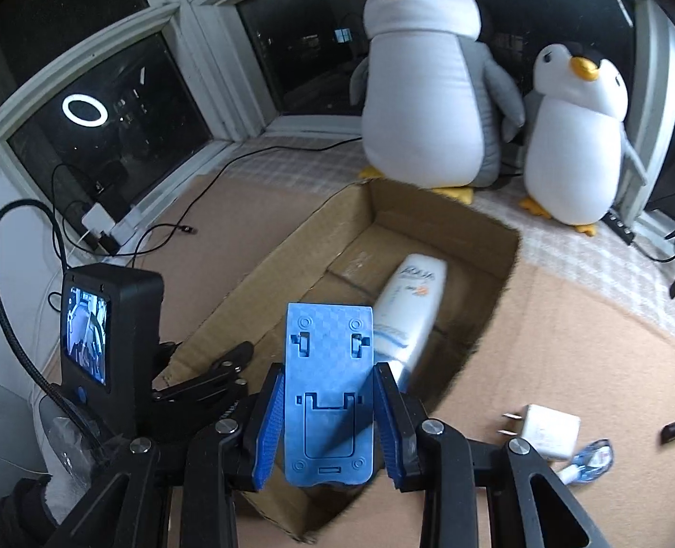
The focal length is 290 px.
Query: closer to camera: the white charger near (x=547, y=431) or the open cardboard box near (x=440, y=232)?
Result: Closer: the white charger
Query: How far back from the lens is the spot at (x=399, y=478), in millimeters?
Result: Close to 61 mm.
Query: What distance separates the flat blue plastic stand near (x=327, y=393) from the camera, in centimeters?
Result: Somewhere near 10.6 cm.
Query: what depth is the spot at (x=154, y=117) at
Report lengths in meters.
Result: About 0.445 m from the camera.
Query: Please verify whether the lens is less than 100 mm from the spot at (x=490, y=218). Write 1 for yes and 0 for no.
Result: 0
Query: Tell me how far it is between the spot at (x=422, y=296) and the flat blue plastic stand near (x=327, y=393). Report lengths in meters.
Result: Close to 0.133 m.
